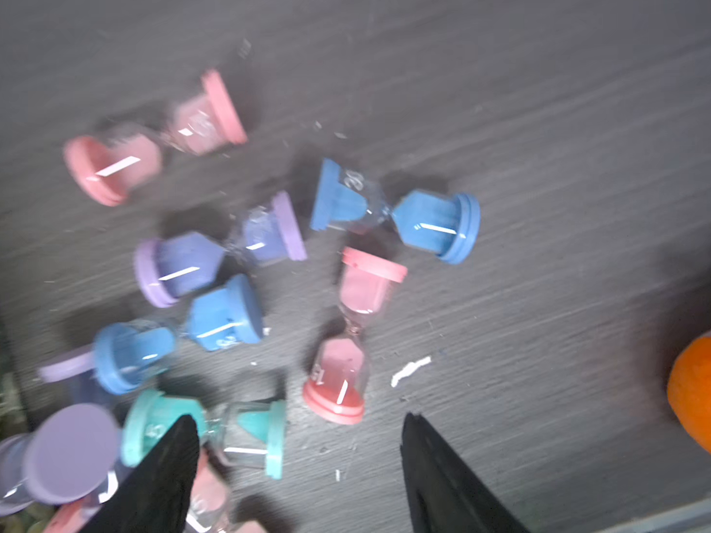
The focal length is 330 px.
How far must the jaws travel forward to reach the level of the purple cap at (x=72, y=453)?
4.7 cm
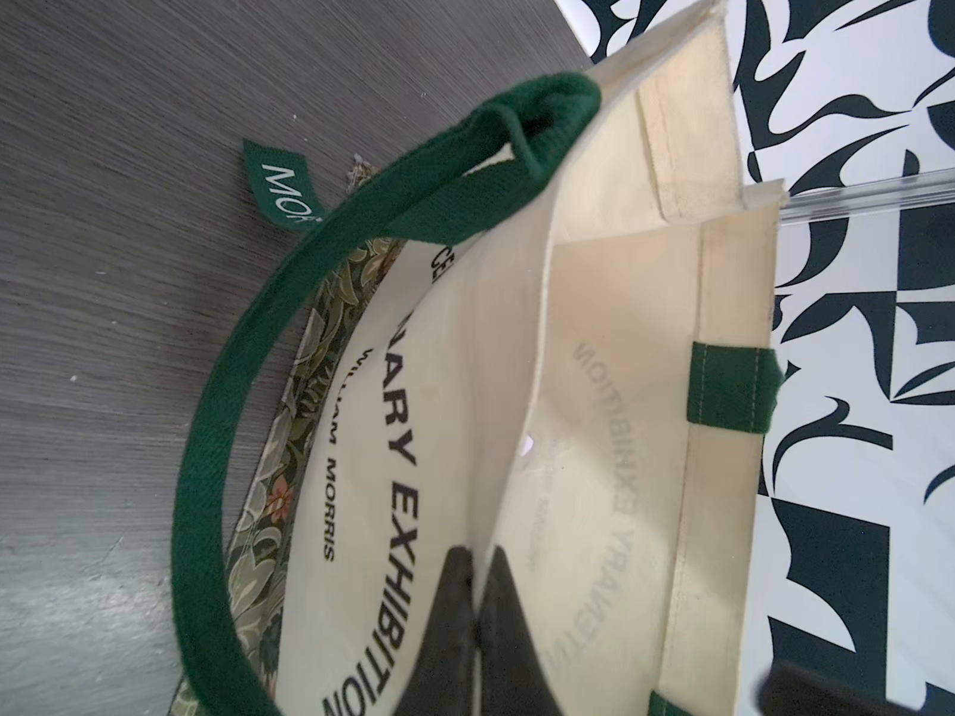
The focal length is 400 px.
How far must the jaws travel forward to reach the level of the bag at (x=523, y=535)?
10.1 cm
